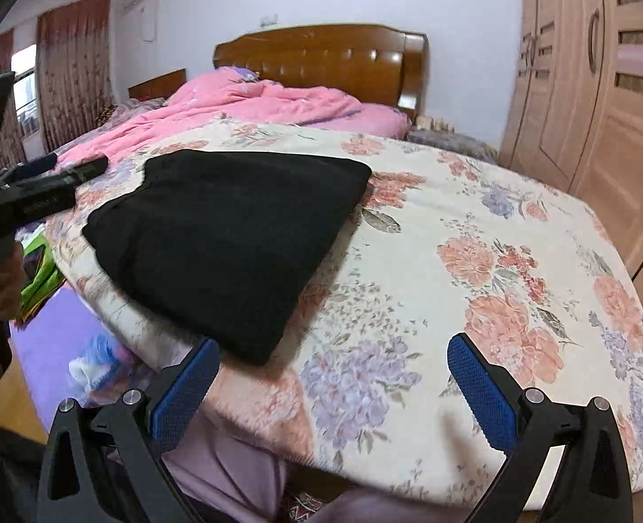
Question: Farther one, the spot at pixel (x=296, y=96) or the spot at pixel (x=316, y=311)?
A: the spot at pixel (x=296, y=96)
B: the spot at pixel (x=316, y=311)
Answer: A

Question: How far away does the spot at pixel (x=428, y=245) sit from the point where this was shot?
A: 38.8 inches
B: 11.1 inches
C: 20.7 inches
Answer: B

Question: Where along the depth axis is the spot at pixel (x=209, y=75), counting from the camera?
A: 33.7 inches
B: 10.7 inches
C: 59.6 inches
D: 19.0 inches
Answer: C

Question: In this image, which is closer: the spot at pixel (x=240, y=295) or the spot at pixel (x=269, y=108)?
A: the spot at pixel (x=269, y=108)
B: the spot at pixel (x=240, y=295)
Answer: B

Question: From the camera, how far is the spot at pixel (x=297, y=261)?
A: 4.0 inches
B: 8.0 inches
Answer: B

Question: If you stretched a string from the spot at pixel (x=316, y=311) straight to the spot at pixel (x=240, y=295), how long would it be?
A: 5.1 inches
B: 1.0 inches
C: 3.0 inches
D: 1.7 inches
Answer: C

